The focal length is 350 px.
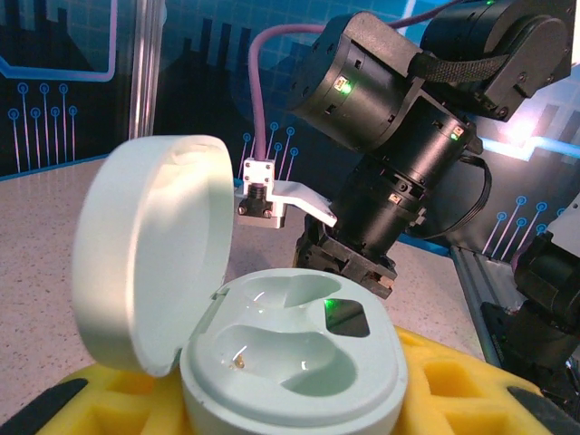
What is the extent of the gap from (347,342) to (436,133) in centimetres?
20.0

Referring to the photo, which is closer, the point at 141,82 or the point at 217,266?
the point at 217,266

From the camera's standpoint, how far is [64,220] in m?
0.464

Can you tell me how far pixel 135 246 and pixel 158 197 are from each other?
0.078 ft

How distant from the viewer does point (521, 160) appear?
0.634 metres

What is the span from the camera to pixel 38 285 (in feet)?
1.139

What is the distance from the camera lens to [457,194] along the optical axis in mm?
684

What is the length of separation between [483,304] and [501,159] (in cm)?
29.0

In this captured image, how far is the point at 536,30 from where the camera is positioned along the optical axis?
0.191m

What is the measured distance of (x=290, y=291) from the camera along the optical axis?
89 mm

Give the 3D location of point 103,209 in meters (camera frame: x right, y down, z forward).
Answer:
(-0.023, -0.001, 0.044)

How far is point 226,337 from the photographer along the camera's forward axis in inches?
2.47

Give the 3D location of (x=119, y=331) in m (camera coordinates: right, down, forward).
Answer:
(-0.021, 0.014, 0.044)

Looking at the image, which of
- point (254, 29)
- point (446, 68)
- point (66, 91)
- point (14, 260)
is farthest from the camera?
point (254, 29)

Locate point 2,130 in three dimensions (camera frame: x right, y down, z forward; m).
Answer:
(-0.444, -0.133, 0.539)

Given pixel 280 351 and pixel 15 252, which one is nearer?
pixel 280 351

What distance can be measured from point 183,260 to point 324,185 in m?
0.688

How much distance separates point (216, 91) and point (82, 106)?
259 mm

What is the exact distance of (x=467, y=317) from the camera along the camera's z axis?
0.480m

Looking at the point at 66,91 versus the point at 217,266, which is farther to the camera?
the point at 66,91

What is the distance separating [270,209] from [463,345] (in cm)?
31.9

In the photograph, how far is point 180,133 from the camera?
81.0 centimetres

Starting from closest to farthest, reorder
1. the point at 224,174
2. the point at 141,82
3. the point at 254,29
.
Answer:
the point at 224,174 → the point at 254,29 → the point at 141,82
